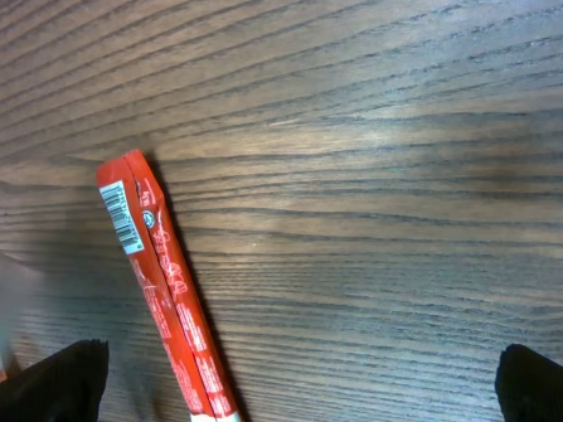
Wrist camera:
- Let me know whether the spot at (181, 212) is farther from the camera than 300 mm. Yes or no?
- No
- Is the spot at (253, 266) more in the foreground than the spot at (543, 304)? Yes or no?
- No
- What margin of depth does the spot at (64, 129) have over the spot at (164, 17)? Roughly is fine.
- 33 mm
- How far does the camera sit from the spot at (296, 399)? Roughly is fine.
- 181 mm
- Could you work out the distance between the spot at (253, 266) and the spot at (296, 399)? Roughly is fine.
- 64 mm
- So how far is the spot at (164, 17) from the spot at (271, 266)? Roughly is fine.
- 110 mm
